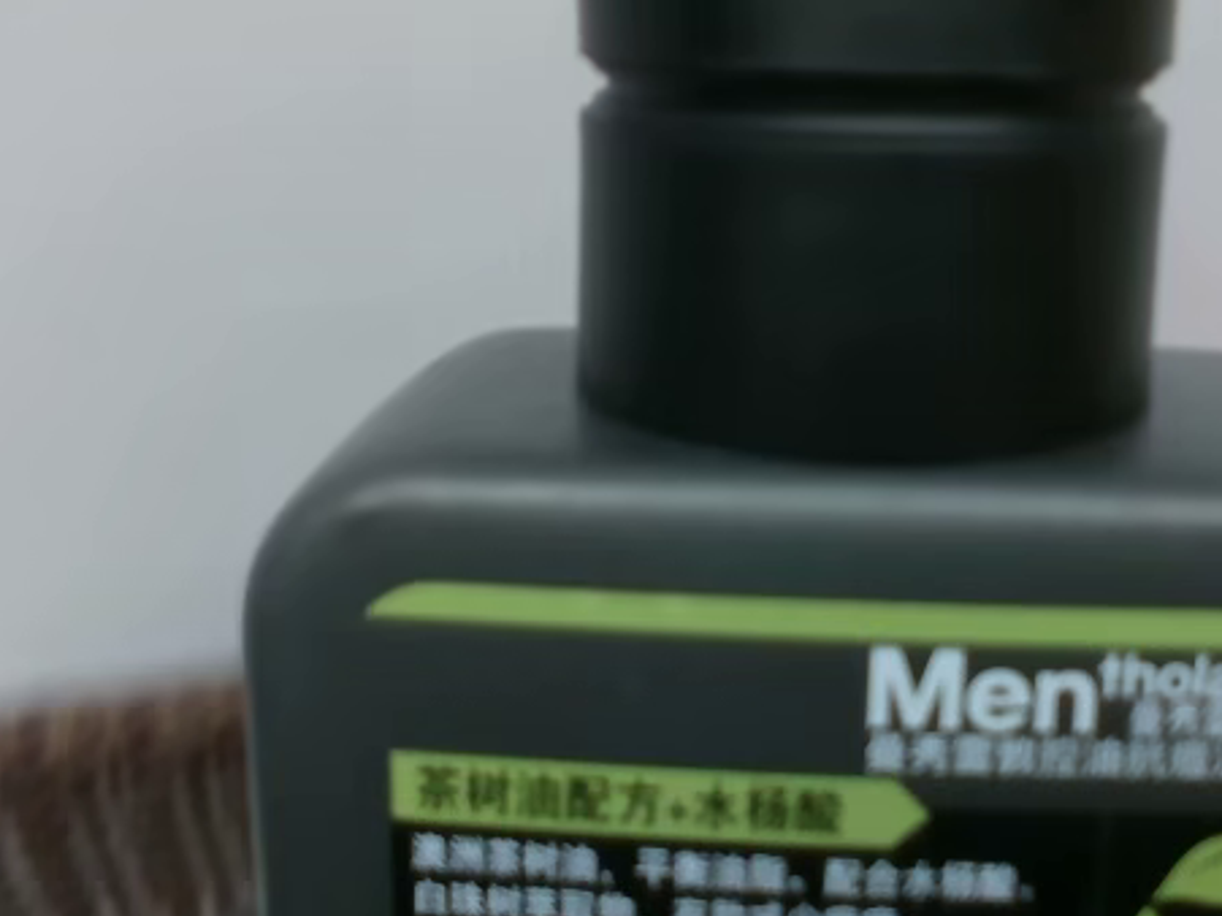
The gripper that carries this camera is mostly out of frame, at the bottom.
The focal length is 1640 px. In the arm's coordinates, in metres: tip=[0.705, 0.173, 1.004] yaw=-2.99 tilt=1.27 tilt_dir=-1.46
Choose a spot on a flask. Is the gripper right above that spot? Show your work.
Flask: at (854, 735)
Spot straight below the gripper: (819, 897)
Gap right in the image ≈ -0.006 m (measured in the arm's xy plane; from this camera angle, the point appears right of the landing spot)
Gap up in the image ≈ -0.026 m (measured in the arm's xy plane; from this camera angle, the point appears above the landing spot)
Image right, in the arm's axes = (cos(yaw), sin(yaw)) = (cos(-2.99), sin(-2.99)) = (-0.989, -0.151)
Image up, in the arm's axes = (-sin(yaw), cos(yaw)) = (0.151, -0.989)
Move = gap right × image right + gap up × image up = -0.006 × (-0.989, -0.151) + (-0.026) × (0.151, -0.989) = (0.002, 0.027) m
Target = tip + move = (0.705, 0.173) + (0.002, 0.027) = (0.707, 0.200) m
Length of the move = √(0.002² + 0.027²) = 0.027 m
Lined up (within 0.02 m)? 0.027 ≥ 0.02, so no
